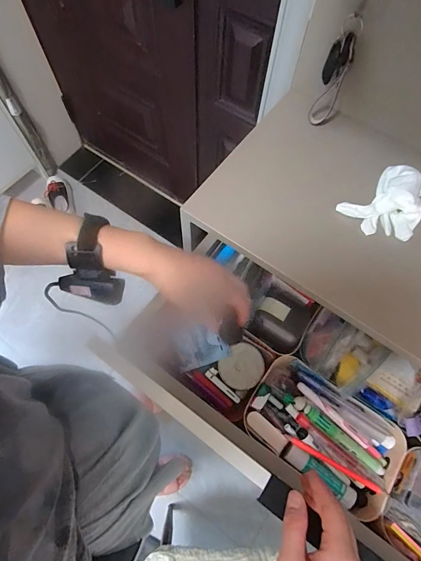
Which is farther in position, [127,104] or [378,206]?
[127,104]

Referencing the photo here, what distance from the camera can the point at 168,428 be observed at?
1230 mm

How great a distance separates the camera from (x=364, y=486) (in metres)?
0.432

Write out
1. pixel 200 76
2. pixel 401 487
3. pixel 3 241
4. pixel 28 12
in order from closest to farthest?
pixel 3 241, pixel 401 487, pixel 200 76, pixel 28 12

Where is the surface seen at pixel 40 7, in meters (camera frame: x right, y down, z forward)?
(-0.621, -0.998, 1.167)

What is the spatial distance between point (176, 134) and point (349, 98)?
958mm

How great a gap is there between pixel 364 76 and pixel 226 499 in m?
1.335

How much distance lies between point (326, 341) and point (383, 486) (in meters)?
0.199

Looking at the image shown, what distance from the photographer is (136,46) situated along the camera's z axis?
104.1 centimetres

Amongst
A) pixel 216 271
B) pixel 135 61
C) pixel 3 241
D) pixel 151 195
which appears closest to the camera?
pixel 3 241

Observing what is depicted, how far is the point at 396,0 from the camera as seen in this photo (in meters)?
0.390

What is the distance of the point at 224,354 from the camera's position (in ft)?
1.609

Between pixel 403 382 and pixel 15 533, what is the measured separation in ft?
1.568

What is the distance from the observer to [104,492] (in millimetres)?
360

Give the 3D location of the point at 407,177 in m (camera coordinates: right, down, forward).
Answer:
(0.269, -0.140, 0.440)

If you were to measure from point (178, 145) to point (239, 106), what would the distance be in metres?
0.483

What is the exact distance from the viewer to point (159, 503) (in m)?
1.165

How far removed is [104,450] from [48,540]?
0.177m

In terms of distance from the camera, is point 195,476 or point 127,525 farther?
point 195,476

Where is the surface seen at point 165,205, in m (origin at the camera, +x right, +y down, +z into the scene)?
(-0.254, -0.422, 1.794)

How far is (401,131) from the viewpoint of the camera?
50.5cm

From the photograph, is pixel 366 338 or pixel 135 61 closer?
pixel 366 338

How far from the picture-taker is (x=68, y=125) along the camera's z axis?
1.667 meters
